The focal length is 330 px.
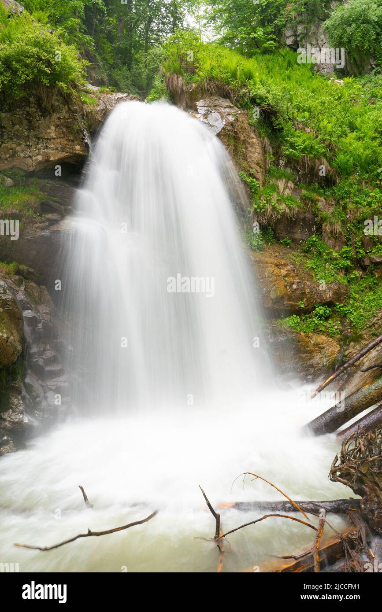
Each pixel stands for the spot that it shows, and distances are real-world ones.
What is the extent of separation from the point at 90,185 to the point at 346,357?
715 cm

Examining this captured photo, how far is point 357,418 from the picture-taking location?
5207mm

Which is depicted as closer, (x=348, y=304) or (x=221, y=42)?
(x=348, y=304)

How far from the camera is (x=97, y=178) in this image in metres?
7.96

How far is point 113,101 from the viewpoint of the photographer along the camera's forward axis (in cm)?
938

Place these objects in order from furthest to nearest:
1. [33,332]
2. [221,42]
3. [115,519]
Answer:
1. [221,42]
2. [33,332]
3. [115,519]

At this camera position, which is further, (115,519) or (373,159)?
(373,159)

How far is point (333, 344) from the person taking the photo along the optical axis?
739 cm

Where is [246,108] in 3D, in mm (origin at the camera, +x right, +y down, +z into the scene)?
(1588, -5665, 9352)

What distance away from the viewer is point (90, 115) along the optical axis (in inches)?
332

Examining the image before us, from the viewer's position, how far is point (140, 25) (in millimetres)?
19359

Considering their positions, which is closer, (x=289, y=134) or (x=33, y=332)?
(x=33, y=332)

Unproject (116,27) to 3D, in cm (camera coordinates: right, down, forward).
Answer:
(-421, -1586, 1858)

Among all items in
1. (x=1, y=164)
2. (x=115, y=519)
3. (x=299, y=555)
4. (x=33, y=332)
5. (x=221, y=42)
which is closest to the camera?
(x=299, y=555)

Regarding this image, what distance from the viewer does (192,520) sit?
3203mm

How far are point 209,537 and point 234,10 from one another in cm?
1895

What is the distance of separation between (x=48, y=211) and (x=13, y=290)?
2.07m

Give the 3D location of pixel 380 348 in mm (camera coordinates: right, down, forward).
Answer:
(3044, 692, 5266)

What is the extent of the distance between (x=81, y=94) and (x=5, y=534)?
932 cm

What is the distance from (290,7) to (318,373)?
1588 cm

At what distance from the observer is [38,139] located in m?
7.13

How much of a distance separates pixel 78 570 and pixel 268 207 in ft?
25.6
